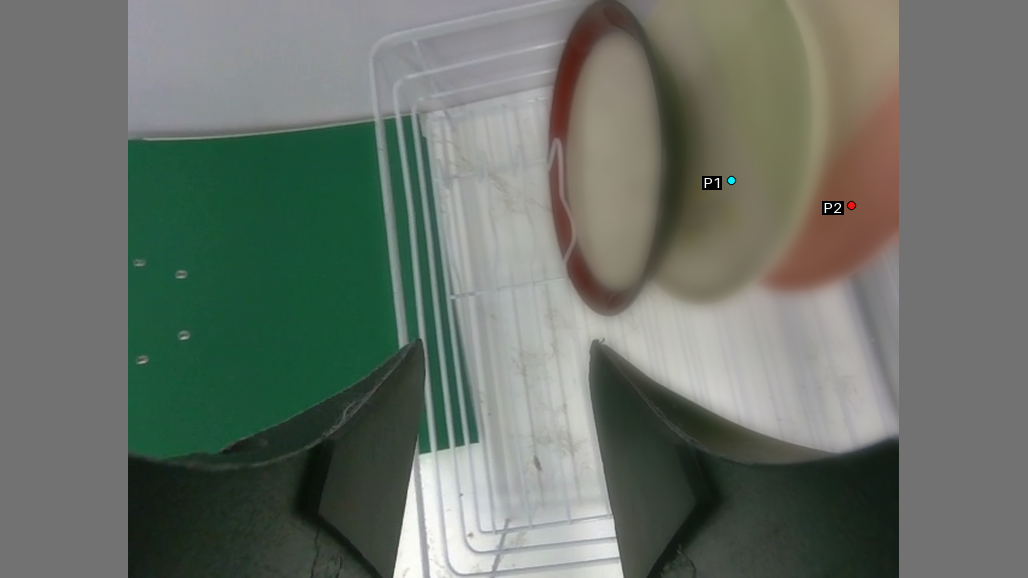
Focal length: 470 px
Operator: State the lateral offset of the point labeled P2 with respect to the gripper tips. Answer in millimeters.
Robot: Right 191 millimetres
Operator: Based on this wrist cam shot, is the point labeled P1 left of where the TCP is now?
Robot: No
